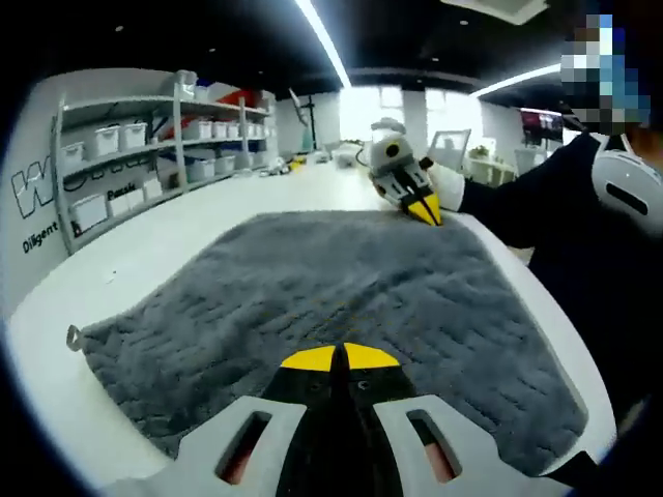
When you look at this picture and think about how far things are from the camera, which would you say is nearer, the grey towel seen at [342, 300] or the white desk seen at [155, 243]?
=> The grey towel
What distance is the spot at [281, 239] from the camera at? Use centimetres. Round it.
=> 26 cm
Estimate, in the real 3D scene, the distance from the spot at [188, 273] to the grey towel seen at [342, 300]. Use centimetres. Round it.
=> 18 cm
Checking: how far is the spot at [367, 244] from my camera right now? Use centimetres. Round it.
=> 23 cm
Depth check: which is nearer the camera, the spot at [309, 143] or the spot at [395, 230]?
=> The spot at [395, 230]
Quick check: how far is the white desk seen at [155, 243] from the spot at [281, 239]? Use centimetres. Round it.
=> 29 cm
